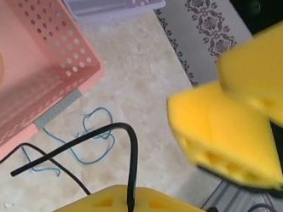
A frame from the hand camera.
foreground pick, the point at (33, 177) vs the point at (194, 35) ... point at (33, 177)
the point at (50, 94) depth from viewpoint (metres) ... 0.471
depth of the point at (218, 125) (metres) ... 0.147
